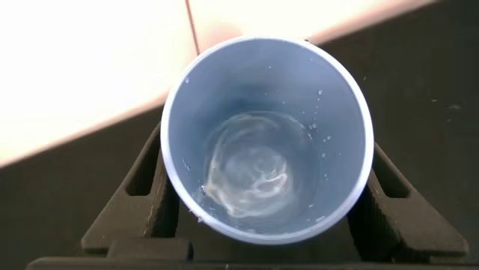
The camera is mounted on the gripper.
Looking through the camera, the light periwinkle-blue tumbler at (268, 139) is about 13 cm away.
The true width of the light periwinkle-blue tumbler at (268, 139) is 7 cm.
